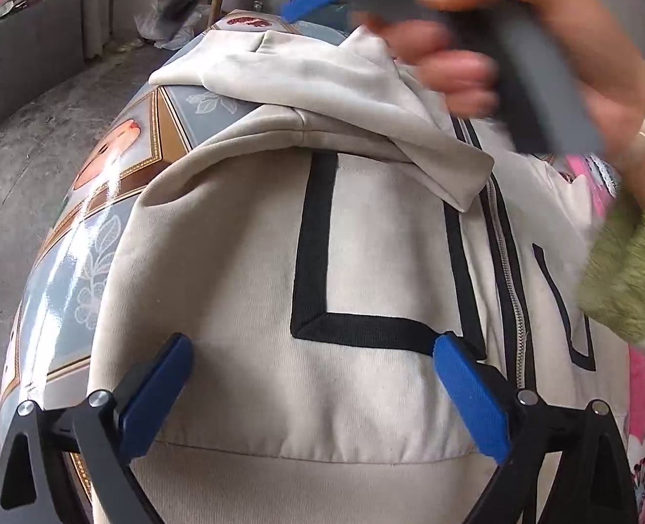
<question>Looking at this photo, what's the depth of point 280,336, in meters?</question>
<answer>approx. 0.12 meters</answer>
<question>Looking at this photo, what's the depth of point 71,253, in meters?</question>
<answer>approx. 0.12 meters</answer>
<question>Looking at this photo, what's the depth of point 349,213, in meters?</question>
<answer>approx. 0.16 meters</answer>
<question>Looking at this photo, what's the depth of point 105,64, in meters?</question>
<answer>approx. 0.80 meters</answer>
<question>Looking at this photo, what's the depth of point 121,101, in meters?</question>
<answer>approx. 0.74 meters</answer>
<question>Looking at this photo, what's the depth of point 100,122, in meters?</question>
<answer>approx. 0.68 meters</answer>
